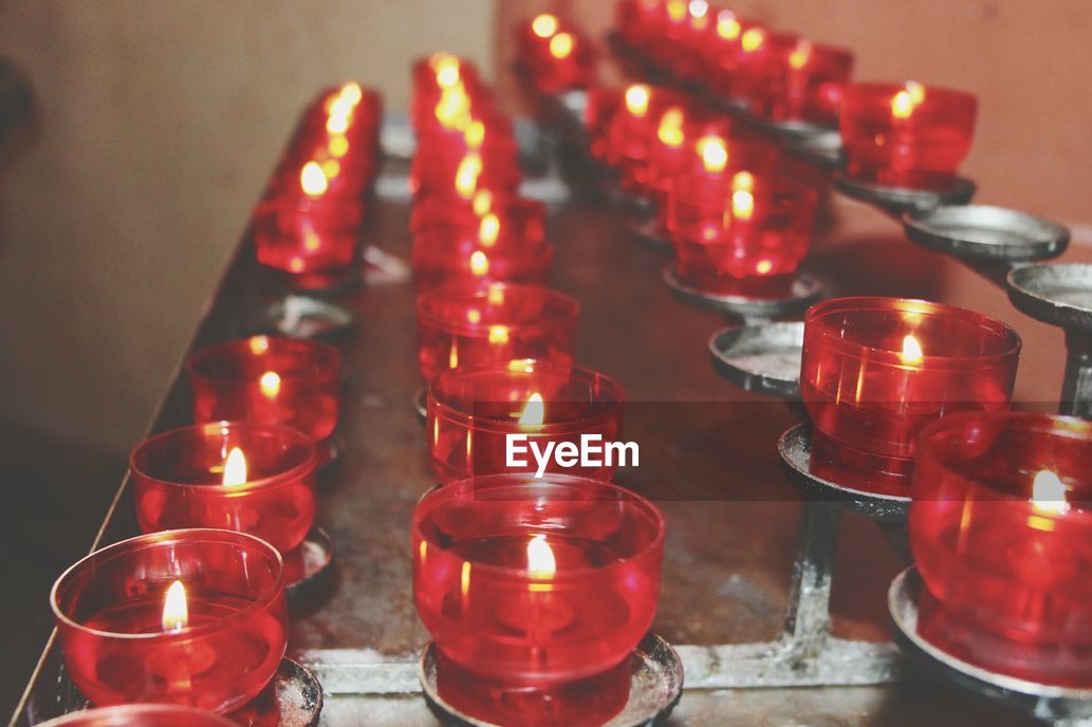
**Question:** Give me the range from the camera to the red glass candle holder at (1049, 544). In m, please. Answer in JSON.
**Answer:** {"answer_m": 0.381}

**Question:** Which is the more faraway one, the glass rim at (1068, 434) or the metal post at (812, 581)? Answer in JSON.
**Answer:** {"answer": "metal post"}

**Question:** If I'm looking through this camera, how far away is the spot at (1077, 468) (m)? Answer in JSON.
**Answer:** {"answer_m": 0.430}

